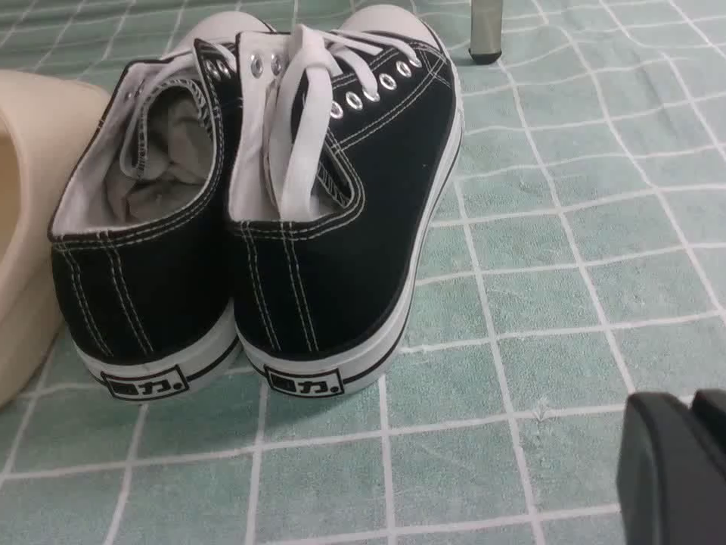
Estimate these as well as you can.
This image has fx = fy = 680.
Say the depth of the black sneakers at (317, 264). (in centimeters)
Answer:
23.0 cm
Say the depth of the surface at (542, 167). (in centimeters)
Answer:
37.0 cm
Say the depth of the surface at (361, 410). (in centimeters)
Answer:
26.9 cm
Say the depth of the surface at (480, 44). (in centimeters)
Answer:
46.2 cm
